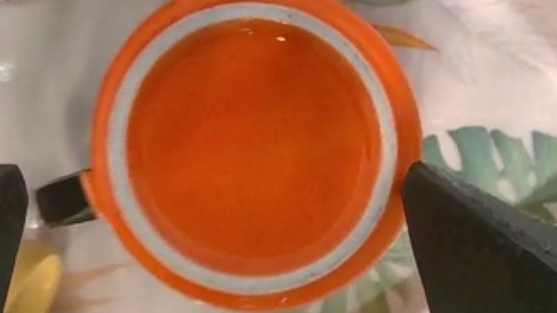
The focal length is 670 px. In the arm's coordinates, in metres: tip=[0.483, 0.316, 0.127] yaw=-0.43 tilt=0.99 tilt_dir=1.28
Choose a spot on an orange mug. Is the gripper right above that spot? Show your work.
Orange mug: at (256, 136)
Where the gripper would land: (225, 179)
Offset right in the picture ≈ 0.007 m
Offset up in the picture ≈ 0.010 m
Picture right, in the arm's axes = (cos(yaw), sin(yaw)) = (cos(-0.43), sin(-0.43)) = (0.909, -0.417)
Picture up, in the arm's axes = (-sin(yaw), cos(yaw)) = (0.417, 0.909)
Move = offset right · picture right + offset up · picture up = 0.007 · (0.909, -0.417) + 0.010 · (0.417, 0.909) = (0.011, 0.006) m
Goal = tip + move = (0.483, 0.316) + (0.011, 0.006) = (0.494, 0.322) m
Distance to move = √(0.011² + 0.006²) = 0.013 m
Lined up (within 0.02 m)? 0.013 < 0.02, so yes
